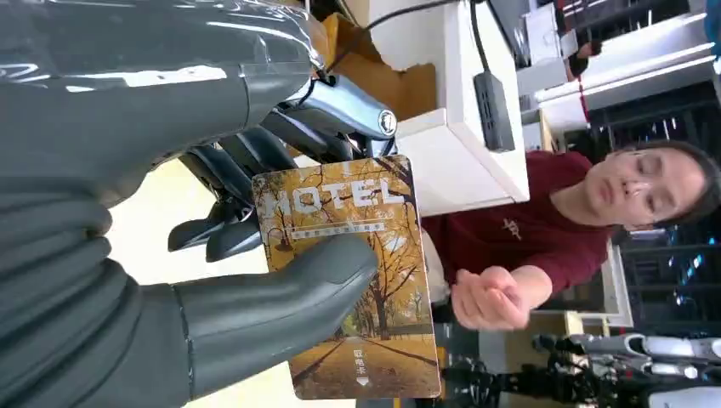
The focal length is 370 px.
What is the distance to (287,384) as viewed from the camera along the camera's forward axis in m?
0.41

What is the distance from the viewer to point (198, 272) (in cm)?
35.0

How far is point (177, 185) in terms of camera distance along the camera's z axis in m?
0.34

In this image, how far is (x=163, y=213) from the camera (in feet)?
1.07

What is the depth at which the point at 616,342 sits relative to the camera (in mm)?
1834

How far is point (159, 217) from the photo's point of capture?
0.32 m

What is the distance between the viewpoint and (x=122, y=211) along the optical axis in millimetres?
297

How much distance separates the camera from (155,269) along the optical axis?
0.31 meters
